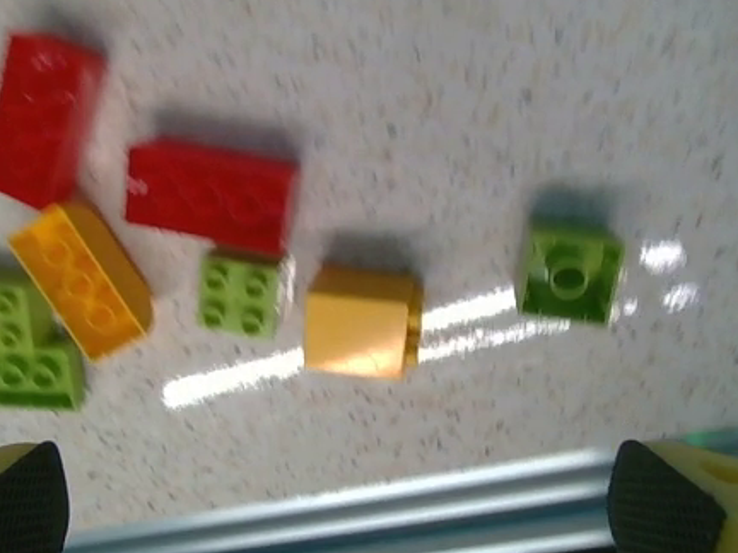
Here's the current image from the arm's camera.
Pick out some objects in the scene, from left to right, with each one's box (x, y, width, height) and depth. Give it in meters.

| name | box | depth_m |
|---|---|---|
| yellow toy block | [10, 201, 142, 159] | 0.273 |
| red toy block | [125, 138, 174, 118] | 0.250 |
| green toy block | [198, 251, 82, 87] | 0.266 |
| yellow toy block | [304, 265, 118, 114] | 0.246 |
| green toy block | [516, 224, 108, 100] | 0.236 |

